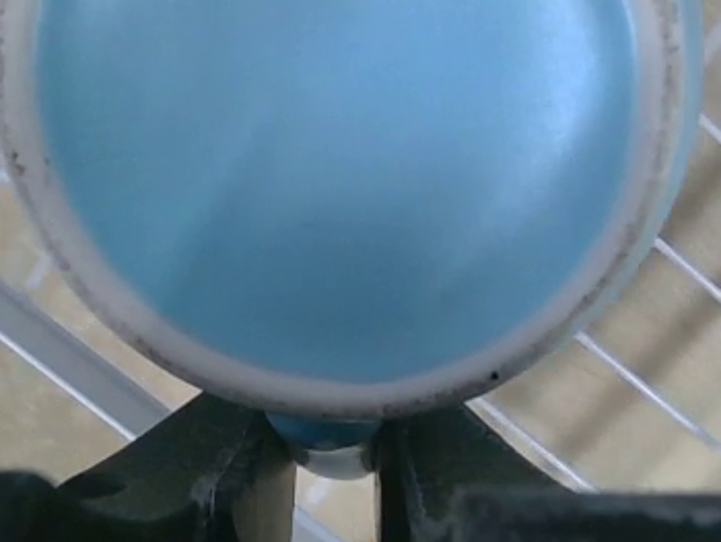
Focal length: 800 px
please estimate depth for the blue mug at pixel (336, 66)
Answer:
7.2 cm
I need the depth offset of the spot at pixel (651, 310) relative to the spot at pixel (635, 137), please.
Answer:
15.5 cm
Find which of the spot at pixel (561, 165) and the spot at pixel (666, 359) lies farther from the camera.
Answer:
the spot at pixel (666, 359)
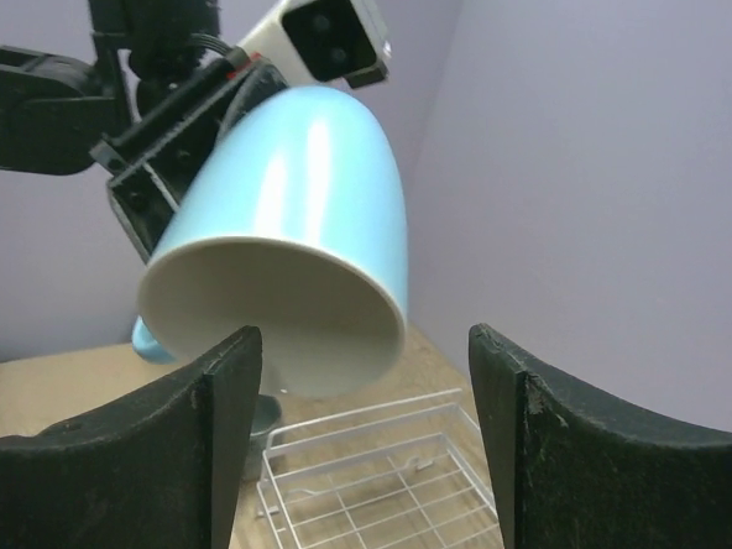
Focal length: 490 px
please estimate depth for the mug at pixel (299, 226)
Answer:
12.7 cm
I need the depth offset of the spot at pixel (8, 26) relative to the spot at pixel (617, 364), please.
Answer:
-9.6 cm
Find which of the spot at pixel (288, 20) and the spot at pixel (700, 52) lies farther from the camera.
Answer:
the spot at pixel (700, 52)
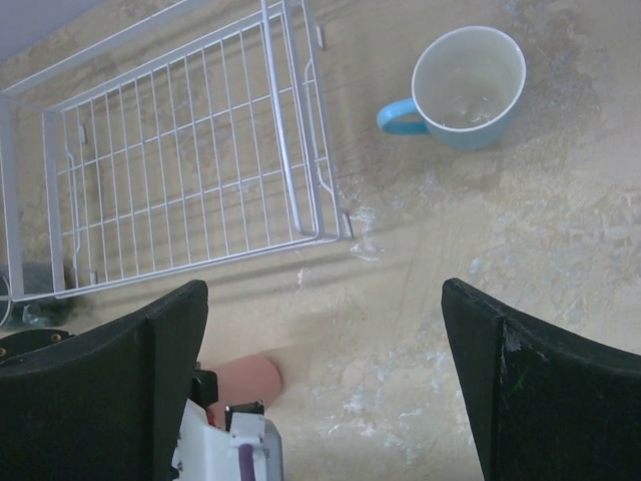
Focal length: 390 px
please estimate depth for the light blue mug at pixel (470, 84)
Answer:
37.2 cm
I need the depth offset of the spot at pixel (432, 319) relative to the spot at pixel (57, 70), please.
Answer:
-6.1 cm
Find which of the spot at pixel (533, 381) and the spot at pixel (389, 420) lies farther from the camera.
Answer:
the spot at pixel (389, 420)
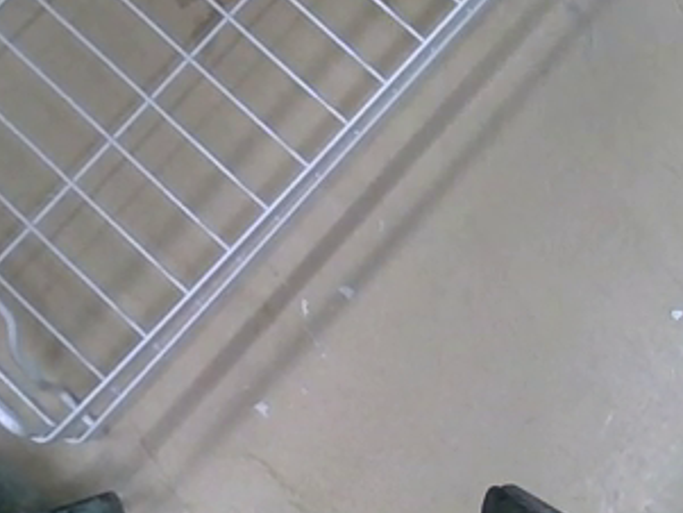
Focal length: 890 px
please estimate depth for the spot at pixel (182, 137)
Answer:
45.2 cm
